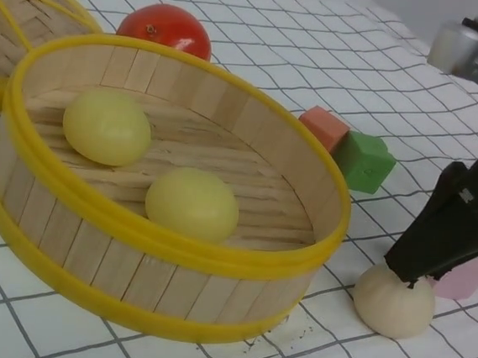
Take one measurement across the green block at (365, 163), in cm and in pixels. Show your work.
Actual size ≈ 4.5 cm
Edges: (339, 145), (384, 177)
Size in pixels = √((384 − 339)² + (177 − 145)²) = 55 px
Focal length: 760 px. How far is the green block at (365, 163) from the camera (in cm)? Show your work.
Depth = focal length × actual size / size in pixels = 760 × 4.5 / 55 = 62.2 cm
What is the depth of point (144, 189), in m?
0.464
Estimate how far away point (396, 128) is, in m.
0.775
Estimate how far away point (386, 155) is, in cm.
61.2
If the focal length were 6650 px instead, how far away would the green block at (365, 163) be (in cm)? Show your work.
Depth = focal length × actual size / size in pixels = 6650 × 4.5 / 55 = 544.1 cm
